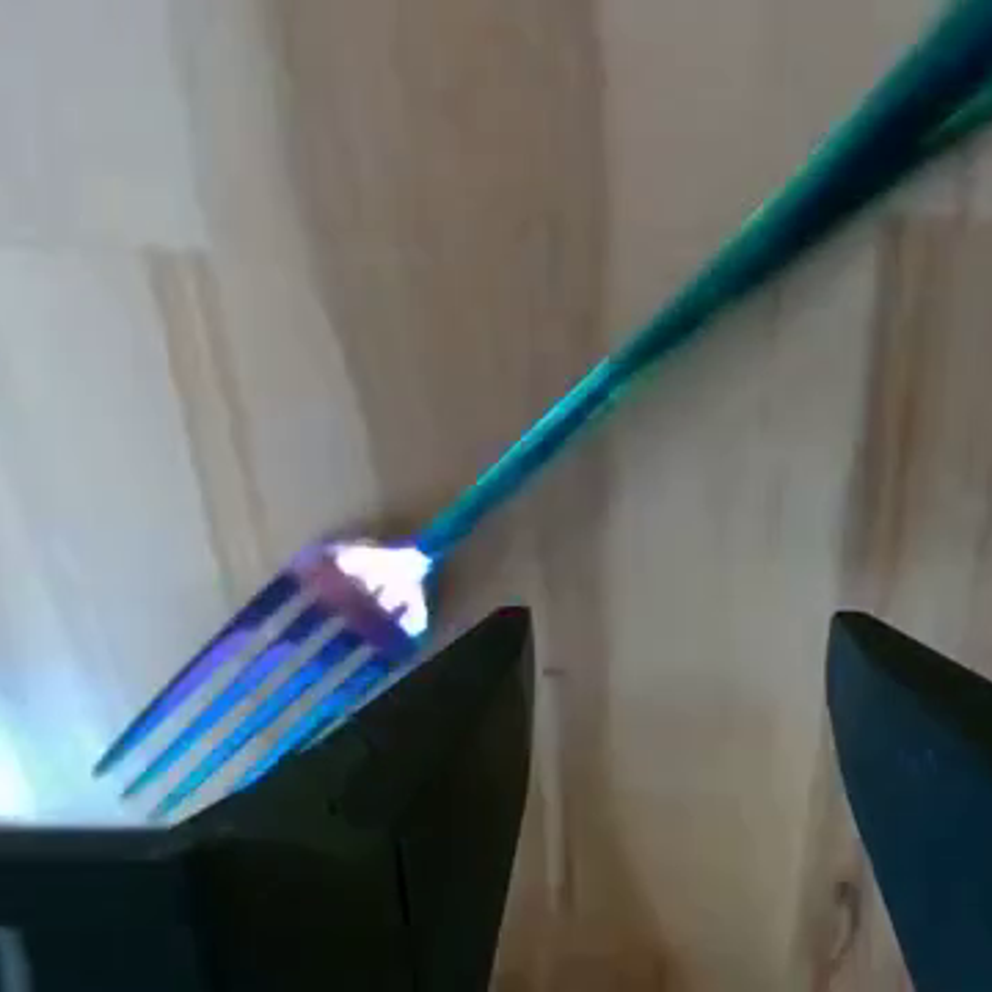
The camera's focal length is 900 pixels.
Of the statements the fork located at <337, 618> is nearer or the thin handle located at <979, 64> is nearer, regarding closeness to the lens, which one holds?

the thin handle is nearer

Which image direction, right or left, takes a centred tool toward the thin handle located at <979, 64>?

right

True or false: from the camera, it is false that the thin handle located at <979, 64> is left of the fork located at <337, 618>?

true

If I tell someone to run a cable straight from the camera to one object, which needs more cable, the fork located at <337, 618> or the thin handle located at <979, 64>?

the fork

